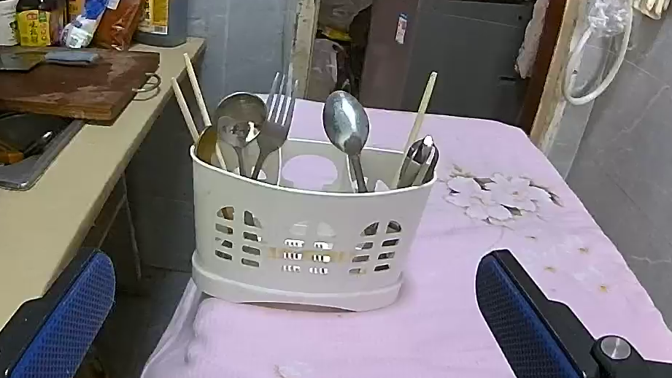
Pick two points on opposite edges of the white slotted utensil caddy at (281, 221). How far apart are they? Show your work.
Real span ~ 17.4 cm
Opposite edges: (194, 215), (415, 231)
Apparent span = sqrt((415 - 194)**2 + (231 - 215)**2) = 222 px
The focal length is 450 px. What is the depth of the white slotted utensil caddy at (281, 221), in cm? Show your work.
Distance from the camera = focal length * real span / apparent span = 450 * 17.4 / 222 = 35.3 cm
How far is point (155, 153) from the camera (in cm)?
113.6
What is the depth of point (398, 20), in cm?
152.1
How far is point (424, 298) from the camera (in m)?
0.38
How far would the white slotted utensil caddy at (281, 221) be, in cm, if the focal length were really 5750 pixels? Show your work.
Distance from the camera = focal length * real span / apparent span = 5750 * 17.4 / 222 = 450.7 cm
